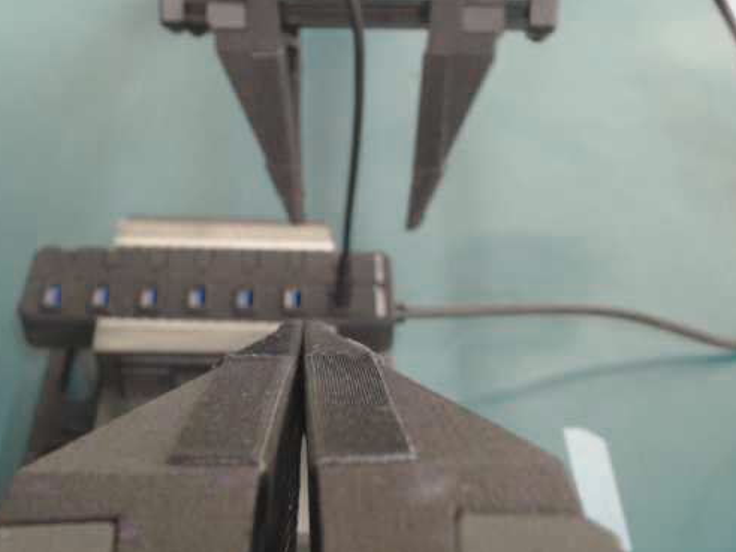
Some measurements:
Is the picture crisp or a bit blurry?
A bit blurry.
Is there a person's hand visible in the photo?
No, there is no hand in view.
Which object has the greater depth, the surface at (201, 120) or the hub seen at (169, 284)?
The surface at (201, 120)
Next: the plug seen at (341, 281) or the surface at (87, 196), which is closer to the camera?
The plug seen at (341, 281)
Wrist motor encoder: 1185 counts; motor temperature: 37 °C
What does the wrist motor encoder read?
1185 counts
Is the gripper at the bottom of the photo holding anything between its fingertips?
No, its fingertips are closed together with nothing visible between them.
